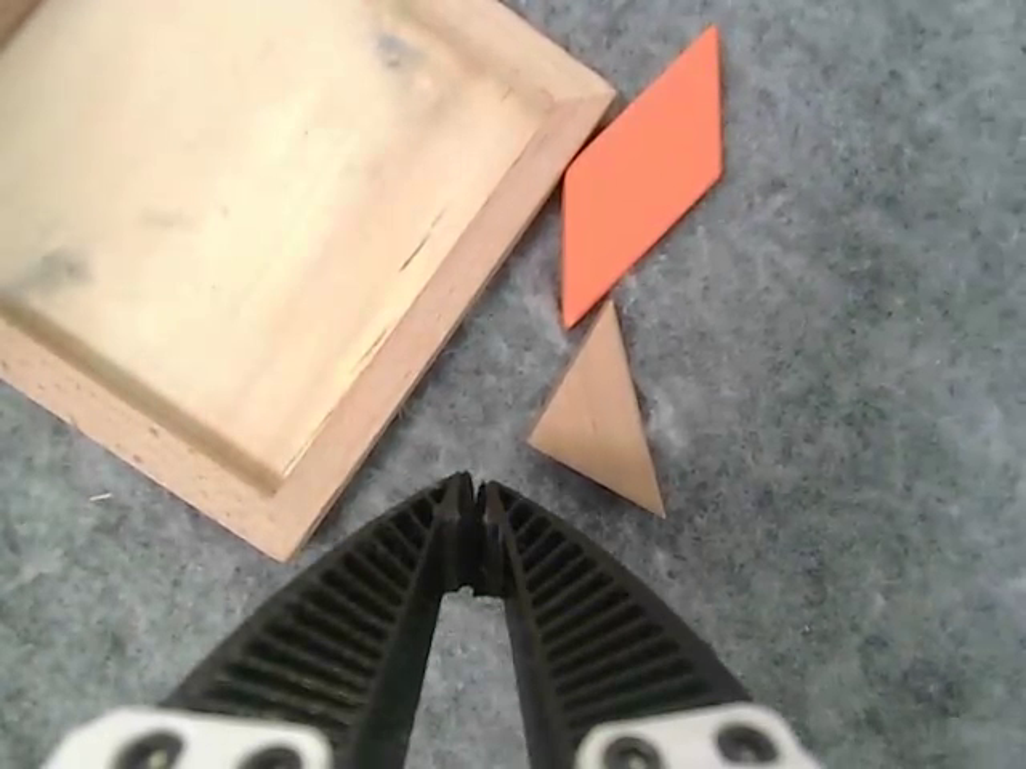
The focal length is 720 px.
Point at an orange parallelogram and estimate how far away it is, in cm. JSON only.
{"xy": [642, 169], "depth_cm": 15.6}
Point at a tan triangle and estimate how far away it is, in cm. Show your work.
Pixel: (601, 422)
Opposite edges: (529, 434), (638, 407)
Size in pixels = √((638 − 529)² + (434 − 407)²) = 112 px
Real size ≈ 2.4 cm
Distance from the camera = focal length × real size ÷ size in pixels = 720 × 2.4 ÷ 112 = 15.4 cm
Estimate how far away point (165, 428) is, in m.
0.143
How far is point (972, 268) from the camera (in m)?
0.173
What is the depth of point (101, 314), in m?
0.150
